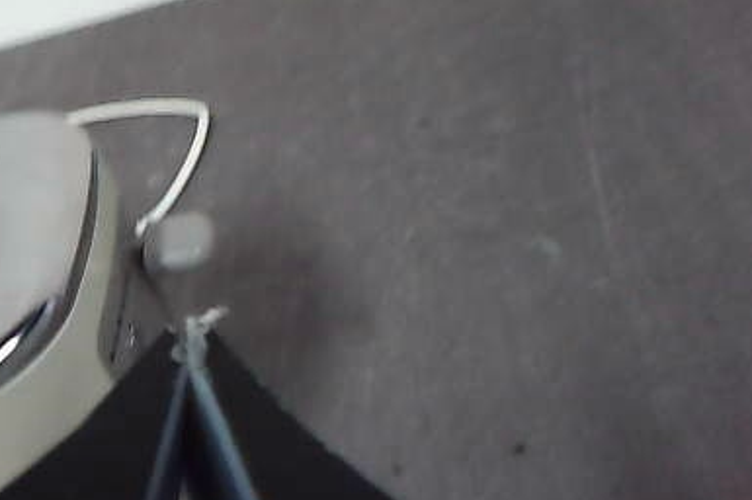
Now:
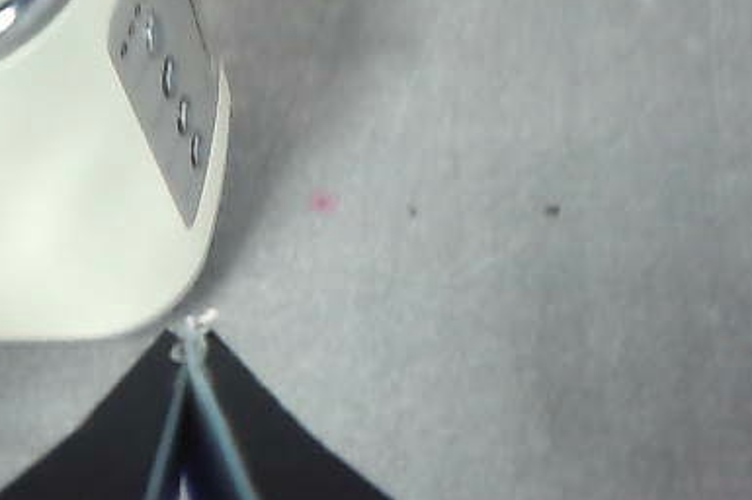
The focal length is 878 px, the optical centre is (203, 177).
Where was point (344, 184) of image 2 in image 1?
hidden
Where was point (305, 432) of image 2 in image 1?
on the gripper
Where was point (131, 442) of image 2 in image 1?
on the gripper
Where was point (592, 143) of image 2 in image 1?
[539, 382]
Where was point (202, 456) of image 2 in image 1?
on the gripper
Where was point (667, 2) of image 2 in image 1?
[570, 252]
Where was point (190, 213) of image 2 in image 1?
out of view
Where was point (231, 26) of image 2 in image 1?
hidden
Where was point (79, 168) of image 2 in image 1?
hidden
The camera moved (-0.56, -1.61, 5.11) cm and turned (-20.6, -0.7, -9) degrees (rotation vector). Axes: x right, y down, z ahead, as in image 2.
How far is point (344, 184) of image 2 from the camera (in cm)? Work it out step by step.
Match in image 1: hidden, so can't triangulate
Estimated depth ~ 36.9 cm
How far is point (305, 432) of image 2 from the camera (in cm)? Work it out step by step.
Match in image 1: it moves with the camera, so can't triangulate
Estimated depth ~ 9.8 cm
